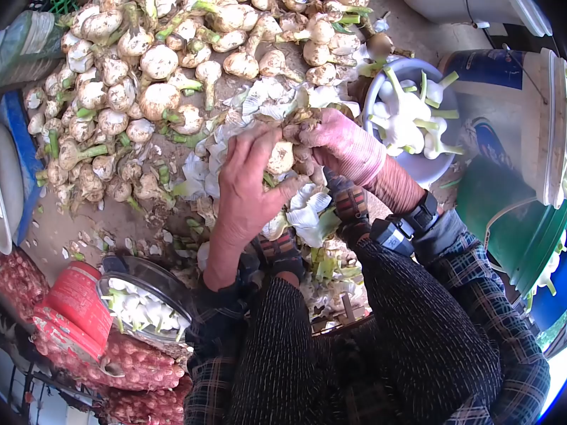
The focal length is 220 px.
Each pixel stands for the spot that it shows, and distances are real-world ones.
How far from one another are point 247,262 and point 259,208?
0.11m

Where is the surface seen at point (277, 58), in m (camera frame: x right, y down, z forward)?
(-0.008, -0.228, 0.262)

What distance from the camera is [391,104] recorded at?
12.18 inches

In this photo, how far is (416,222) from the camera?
0.23 metres

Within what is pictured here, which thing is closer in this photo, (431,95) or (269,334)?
(269,334)

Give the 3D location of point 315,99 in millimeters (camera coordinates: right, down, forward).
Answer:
(53, -181, 312)

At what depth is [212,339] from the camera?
0.24 metres

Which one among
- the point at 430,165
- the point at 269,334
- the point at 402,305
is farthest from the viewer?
the point at 430,165

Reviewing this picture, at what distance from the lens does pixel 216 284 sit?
0.24 m

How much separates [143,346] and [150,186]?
0.76 metres

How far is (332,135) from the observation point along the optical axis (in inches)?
7.84

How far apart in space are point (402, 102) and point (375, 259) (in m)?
0.25

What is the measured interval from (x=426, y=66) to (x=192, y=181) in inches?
17.86

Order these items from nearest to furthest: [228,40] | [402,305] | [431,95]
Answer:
[402,305]
[228,40]
[431,95]

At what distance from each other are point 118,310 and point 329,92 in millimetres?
712

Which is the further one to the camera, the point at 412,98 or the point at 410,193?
the point at 412,98

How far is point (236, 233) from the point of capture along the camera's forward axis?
0.729 feet

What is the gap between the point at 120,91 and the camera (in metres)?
0.20

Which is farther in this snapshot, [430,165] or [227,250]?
[430,165]

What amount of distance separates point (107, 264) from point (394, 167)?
1.891ft

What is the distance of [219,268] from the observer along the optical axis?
239 millimetres

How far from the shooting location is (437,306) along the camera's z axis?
0.486ft

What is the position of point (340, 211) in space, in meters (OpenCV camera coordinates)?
(0.106, -0.001, 0.392)
